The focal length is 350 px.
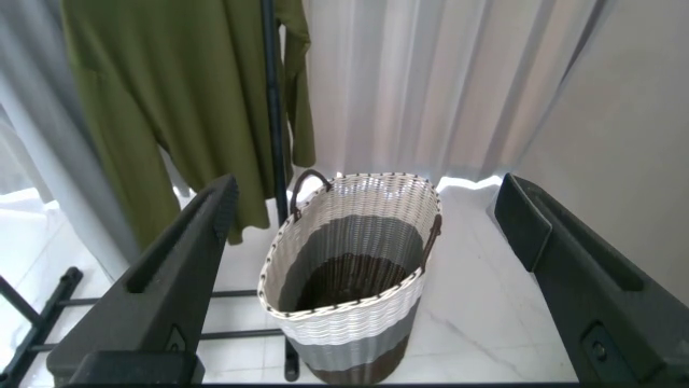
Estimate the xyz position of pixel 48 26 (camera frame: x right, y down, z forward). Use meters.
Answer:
(-0.393, -0.222, 0.455)

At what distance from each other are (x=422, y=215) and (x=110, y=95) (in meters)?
0.745

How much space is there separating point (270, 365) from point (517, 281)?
2.889 feet

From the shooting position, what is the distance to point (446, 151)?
147.9 cm

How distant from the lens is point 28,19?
0.432 m

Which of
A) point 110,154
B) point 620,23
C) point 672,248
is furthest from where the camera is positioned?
point 620,23

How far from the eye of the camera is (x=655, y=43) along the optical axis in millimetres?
915

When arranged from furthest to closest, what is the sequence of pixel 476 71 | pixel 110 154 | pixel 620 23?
1. pixel 476 71
2. pixel 620 23
3. pixel 110 154

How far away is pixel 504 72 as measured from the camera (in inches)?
51.41

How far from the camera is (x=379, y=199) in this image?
3.209 feet

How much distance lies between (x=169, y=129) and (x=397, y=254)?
736mm

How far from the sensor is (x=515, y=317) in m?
1.113

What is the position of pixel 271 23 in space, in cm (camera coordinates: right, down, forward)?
(-12.0, -28.4, 57.8)

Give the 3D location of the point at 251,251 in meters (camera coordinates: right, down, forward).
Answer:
(-0.337, 0.214, 1.274)

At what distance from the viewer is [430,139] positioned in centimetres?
145.2

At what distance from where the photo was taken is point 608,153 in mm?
1030

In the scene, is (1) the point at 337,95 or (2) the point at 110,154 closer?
(2) the point at 110,154

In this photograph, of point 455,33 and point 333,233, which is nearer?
point 333,233

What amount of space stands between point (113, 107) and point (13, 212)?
126.9 centimetres

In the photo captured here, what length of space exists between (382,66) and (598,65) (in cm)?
68.2

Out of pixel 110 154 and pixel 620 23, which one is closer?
pixel 110 154

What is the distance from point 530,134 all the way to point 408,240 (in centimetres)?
90.1

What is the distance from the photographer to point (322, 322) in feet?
2.026
